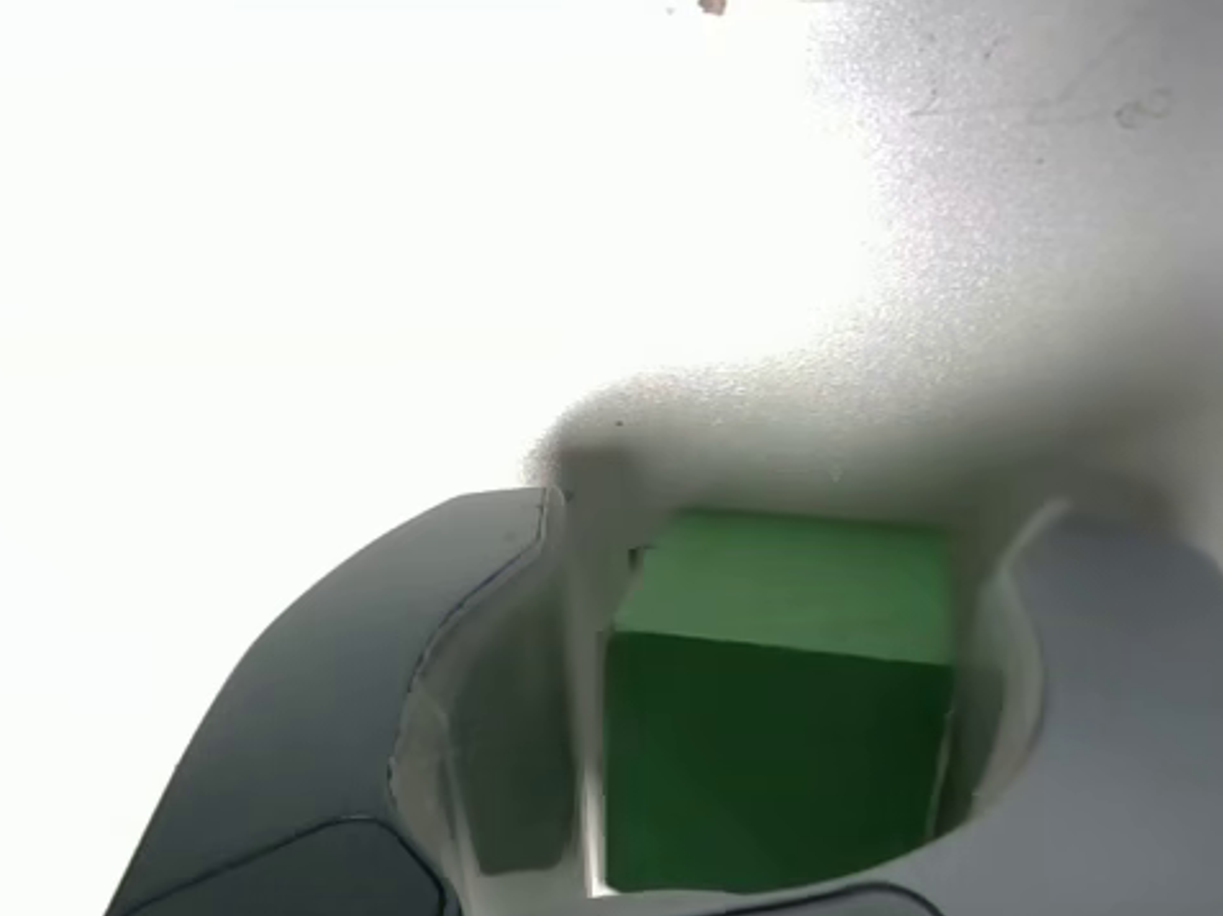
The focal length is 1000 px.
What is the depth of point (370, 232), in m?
0.143
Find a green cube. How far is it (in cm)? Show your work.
Location: (773, 701)
Edges: (603, 703), (952, 703)
Size in the image = 952 - 603 = 349 px
Real size ≈ 3.8 cm
Depth = focal length * real size / size in the image = 1000 * 3.8 / 349 = 10.9 cm
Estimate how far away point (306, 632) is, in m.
0.096
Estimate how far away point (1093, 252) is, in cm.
11.9
